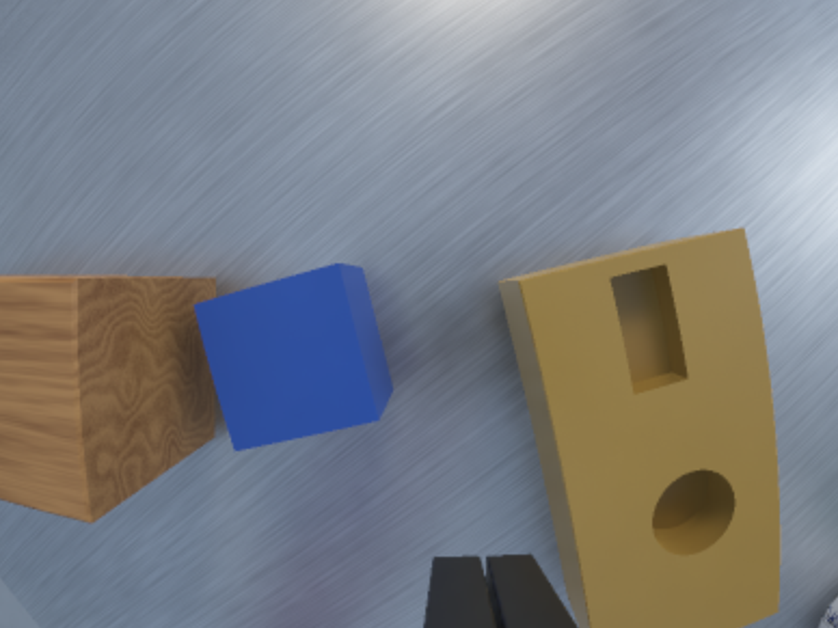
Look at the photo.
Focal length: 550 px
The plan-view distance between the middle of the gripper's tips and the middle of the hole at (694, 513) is 7.0 centimetres.
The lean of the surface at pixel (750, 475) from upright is 90 degrees.
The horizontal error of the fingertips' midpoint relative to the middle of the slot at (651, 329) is 6.6 centimetres.
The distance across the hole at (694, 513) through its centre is 2.9 centimetres.
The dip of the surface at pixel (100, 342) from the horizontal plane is 90 degrees.
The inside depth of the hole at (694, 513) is 2.0 centimetres.
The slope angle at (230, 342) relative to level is 0 degrees.
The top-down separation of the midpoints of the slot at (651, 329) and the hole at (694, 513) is 5.9 centimetres.
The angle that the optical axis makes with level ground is 86 degrees.
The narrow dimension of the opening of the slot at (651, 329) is 1.7 centimetres.
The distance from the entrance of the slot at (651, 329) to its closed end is 1.2 centimetres.
